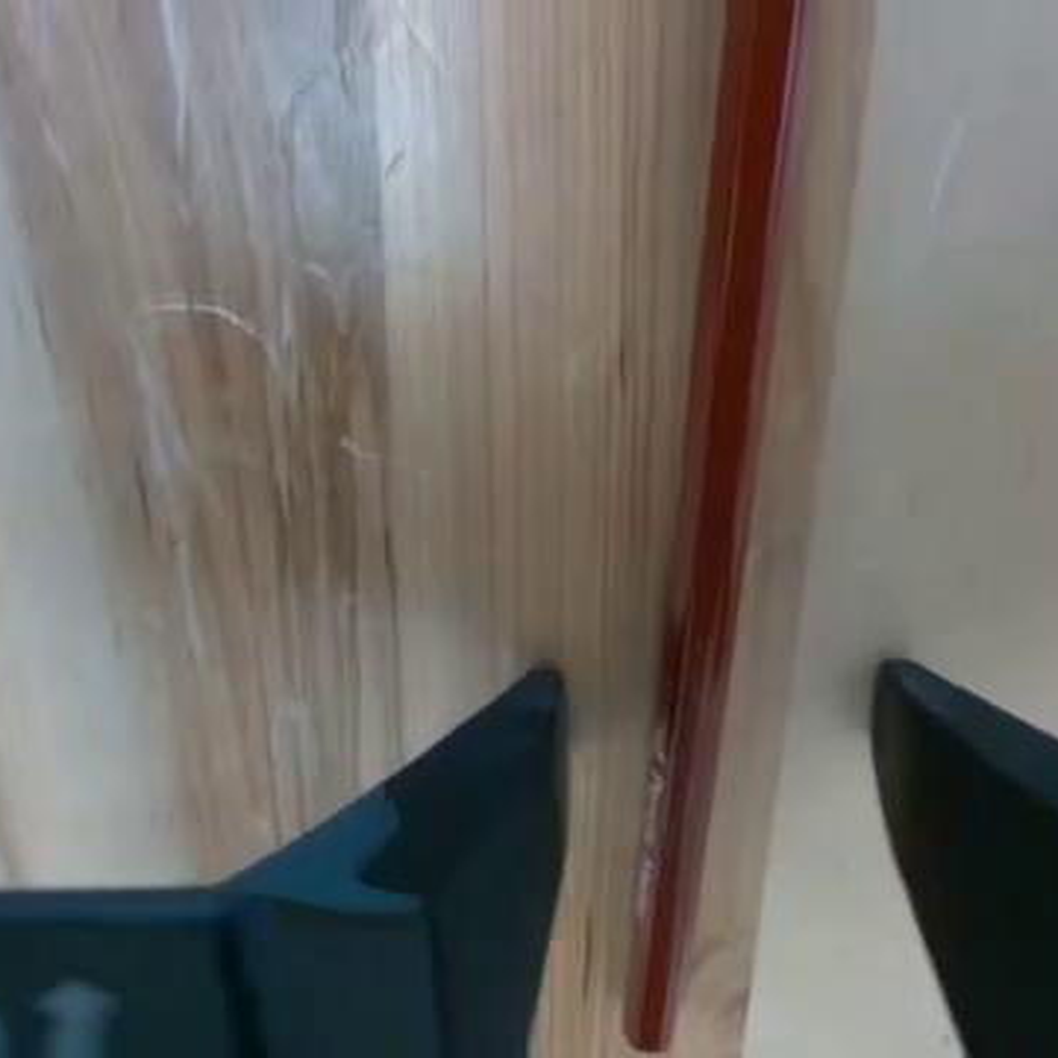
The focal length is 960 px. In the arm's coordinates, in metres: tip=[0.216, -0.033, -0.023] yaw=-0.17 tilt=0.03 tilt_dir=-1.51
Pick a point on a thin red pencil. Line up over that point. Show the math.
Thin red pencil: at (703, 589)
Going straight down, the gripper lands at: (717, 705)
Error right in the image ≈ -0.003 m
Error up in the image ≈ 0.017 m
Image right, in the arm's axes = (cos(yaw), sin(yaw)) = (cos(-0.17), sin(-0.17)) = (0.986, -0.169)
Image up, in the arm's axes = (-sin(yaw), cos(yaw)) = (0.169, 0.986)
Move = error right × image right + error up × image up = -0.003 × (0.986, -0.169) + 0.017 × (0.169, 0.986) = (0.000, 0.017) m
Goal = tip + move = (0.216, -0.033) + (0.000, 0.017) = (0.216, -0.016) m
Length of the move = √(0.000² + 0.017²) = 0.017 m
Lined up before moving (within 0.02 m)? 0.017 < 0.02, so yes
